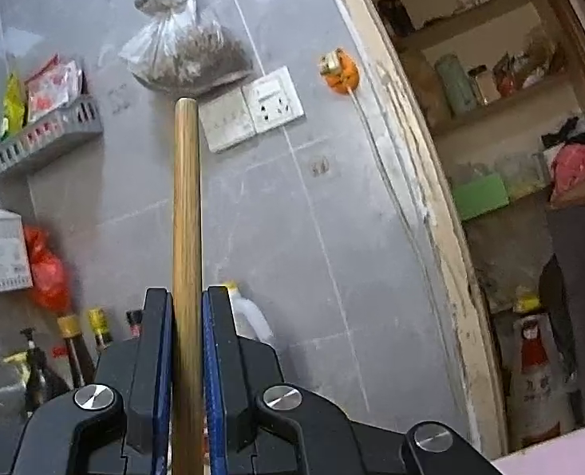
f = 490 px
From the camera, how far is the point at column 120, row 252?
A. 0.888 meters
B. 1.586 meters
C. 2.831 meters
A.

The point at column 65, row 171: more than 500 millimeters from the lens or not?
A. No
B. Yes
B.

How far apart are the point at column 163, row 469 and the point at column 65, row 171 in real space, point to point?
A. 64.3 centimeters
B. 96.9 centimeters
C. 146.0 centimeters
B.

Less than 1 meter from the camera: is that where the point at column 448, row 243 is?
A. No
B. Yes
B.

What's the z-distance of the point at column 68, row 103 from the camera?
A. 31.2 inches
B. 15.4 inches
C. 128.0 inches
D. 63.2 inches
A.

